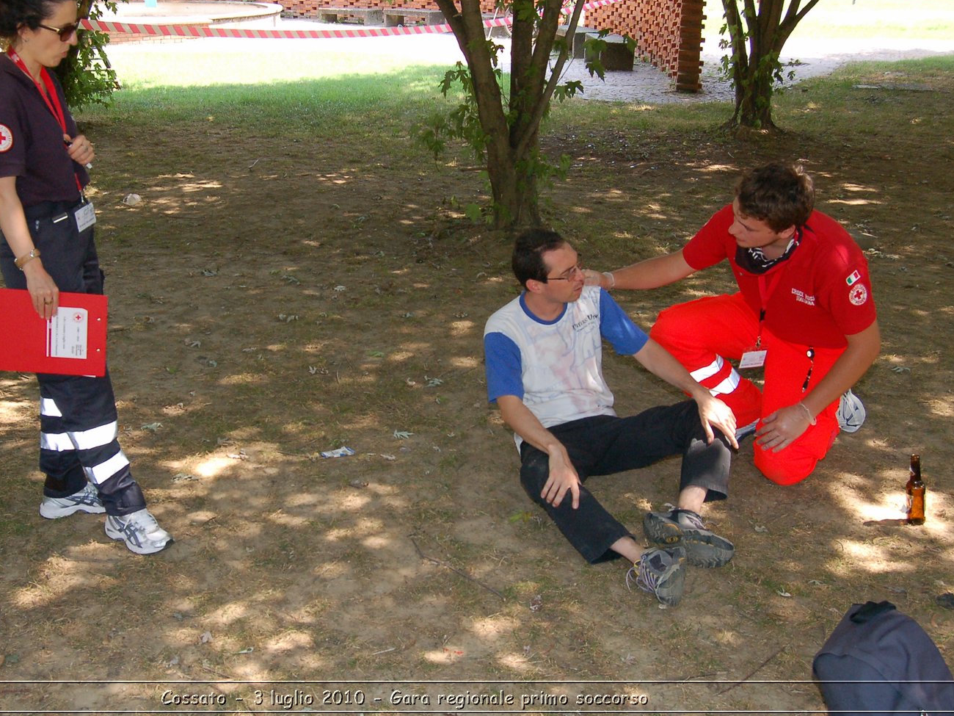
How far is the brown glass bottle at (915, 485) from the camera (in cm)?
388.7
